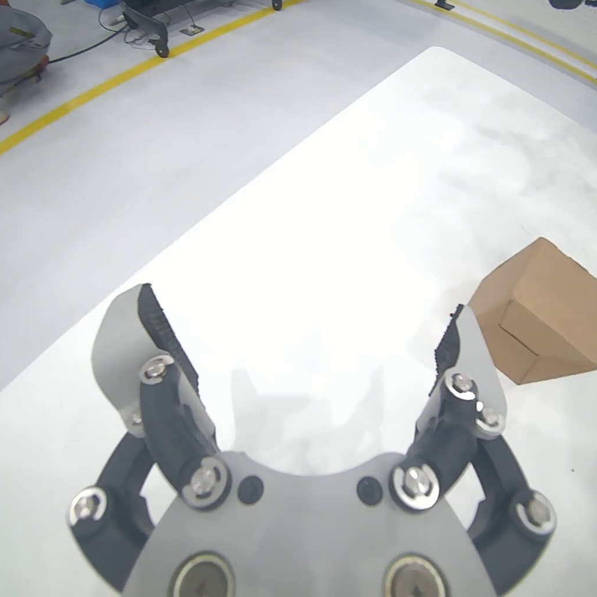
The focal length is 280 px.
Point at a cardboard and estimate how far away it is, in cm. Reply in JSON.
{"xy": [544, 315], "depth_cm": 19.3}
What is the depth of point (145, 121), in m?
1.264
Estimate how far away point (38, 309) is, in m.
0.854
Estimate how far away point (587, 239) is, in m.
0.354
